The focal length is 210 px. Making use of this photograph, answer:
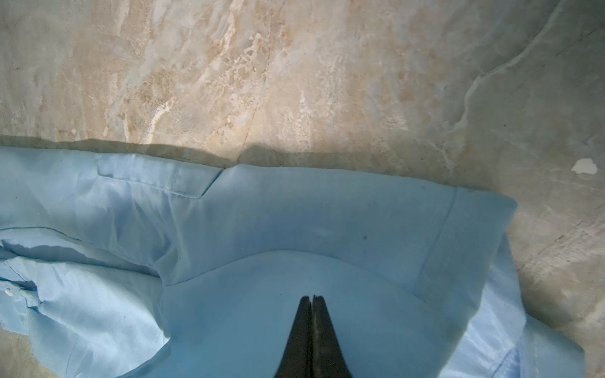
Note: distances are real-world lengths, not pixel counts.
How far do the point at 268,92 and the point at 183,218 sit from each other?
0.11m

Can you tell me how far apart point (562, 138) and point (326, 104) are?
0.12 meters

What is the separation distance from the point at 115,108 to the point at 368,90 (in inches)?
9.16

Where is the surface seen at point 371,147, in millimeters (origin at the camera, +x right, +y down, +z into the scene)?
(38, -22, 130)

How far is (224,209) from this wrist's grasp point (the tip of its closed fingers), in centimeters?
8.7

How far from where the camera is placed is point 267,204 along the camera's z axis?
138 mm

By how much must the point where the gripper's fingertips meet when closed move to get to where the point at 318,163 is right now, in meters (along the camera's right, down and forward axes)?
(0.007, -0.064, 0.048)

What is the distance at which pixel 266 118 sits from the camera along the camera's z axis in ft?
0.49

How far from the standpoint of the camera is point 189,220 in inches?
6.23

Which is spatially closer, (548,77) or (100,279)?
(548,77)

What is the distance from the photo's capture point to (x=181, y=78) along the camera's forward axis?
17.1cm

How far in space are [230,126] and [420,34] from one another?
13.3cm

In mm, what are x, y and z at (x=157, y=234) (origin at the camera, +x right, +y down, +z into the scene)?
(-129, 38, 179)

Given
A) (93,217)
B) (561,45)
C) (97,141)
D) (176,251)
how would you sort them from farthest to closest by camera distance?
(97,141), (93,217), (176,251), (561,45)

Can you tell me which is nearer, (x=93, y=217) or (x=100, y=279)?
(x=93, y=217)

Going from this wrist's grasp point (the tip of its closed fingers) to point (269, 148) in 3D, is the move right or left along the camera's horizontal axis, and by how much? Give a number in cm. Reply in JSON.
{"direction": "left", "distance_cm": 2.8}

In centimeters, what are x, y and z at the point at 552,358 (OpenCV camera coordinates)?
(10.7, 7.2, 9.4)

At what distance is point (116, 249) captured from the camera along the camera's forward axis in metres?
0.20

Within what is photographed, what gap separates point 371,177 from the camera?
0.395ft

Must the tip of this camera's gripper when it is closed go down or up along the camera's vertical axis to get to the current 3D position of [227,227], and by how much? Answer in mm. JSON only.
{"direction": "up", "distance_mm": 23}

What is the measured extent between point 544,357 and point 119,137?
33.0cm

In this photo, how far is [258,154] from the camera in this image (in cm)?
15.6

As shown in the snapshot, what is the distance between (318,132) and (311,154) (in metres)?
0.01

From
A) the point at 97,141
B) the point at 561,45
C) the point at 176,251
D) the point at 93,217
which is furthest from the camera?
the point at 97,141

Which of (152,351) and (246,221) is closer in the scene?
(246,221)

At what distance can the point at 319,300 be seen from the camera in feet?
0.30

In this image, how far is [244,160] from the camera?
0.528ft
